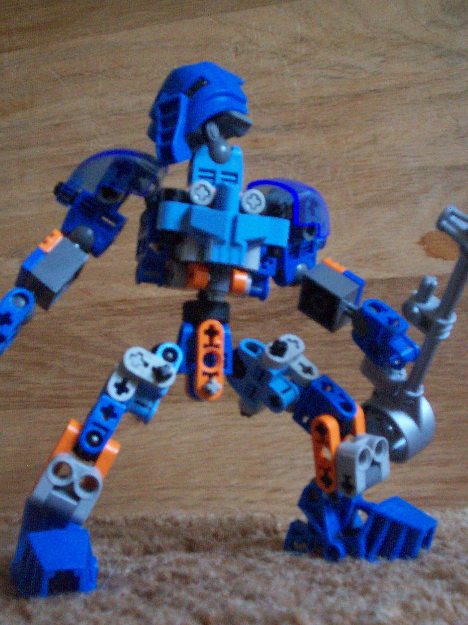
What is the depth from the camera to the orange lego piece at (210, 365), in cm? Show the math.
Edges: (208, 319), (208, 400)
Physical size across the view ≈ 2.4 cm
Size in the image = 400 − 319 = 81 px
Focal length ≈ 860 px
Distance = focal length × physical size / size in the image = 860 × 2.4 / 81 = 25.5 cm
